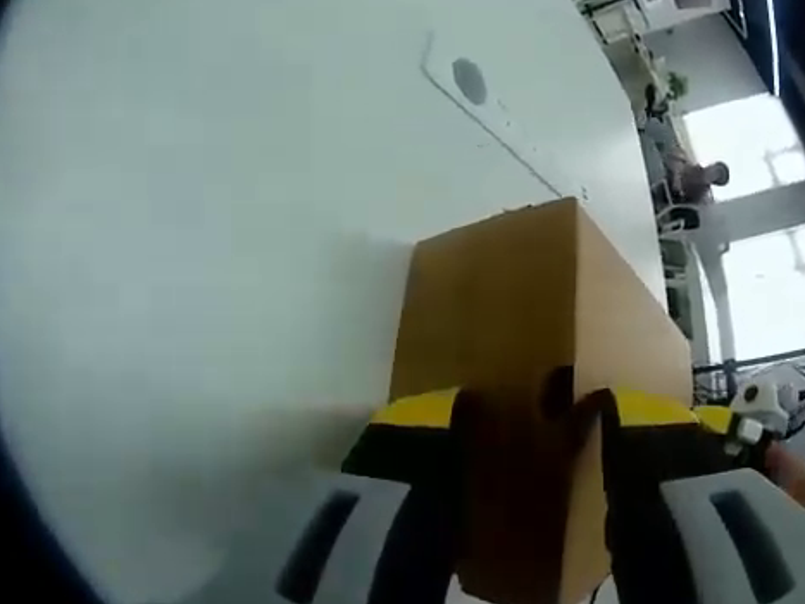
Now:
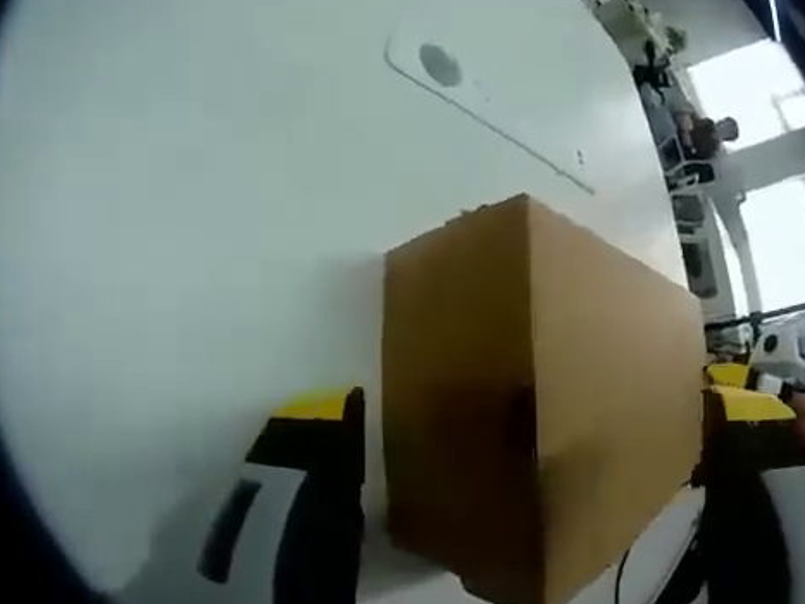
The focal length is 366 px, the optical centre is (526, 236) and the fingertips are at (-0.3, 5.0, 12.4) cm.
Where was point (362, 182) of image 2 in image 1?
[392, 180]
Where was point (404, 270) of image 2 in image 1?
[435, 261]
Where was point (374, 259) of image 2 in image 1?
[402, 250]
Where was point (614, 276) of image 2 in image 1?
[629, 293]
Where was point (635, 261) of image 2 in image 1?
[643, 284]
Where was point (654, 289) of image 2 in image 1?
[656, 315]
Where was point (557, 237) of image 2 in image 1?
[593, 241]
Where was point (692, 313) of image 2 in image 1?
[682, 346]
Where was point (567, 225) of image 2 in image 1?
[599, 233]
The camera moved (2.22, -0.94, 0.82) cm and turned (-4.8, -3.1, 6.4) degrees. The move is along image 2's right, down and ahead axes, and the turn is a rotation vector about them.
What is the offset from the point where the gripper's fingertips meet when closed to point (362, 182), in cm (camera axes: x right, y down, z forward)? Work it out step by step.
In image 1: (392, 180)
Lens distortion: too large to triangulate
Depth ≈ 18.4 cm
Right of the camera ≈ -9.0 cm
Down from the camera ≈ -3.0 cm
Offset = (right, down, depth) − fingertips = (-9.0, -3.0, 18.4) − (-0.3, 5.0, 12.4) = (-8.7, -8.0, 6.0) cm
Between the fingers? no
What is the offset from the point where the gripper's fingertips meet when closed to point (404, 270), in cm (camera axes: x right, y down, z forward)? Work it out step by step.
In image 1: (435, 261)
Lens distortion: small
Corrected for the turn = (435, 261) rotated by (4.8, 3.1, -6.4) degrees = (458, 239)
Disparity in x = 458 − 404 = 54 px
Pixels from centre = 458 − 526 = -68 px
Depth = (focal length × move right − pixels from centre × move ahead) ÷ disparity = (366 × 2.22 − (-68) × 0.82) ÷ 54 = (812.52 − (-55.76)) ÷ 54 = 868.28 ÷ 54 = 16.1 cm
Right of the camera ≈ -5.6 cm
Down from the camera ≈ 1.5 cm
Offset = (right, down, depth) − fingertips = (-5.6, 1.5, 16.1) − (-0.3, 5.0, 12.4) = (-5.3, -3.5, 3.7) cm
Between the fingers? no
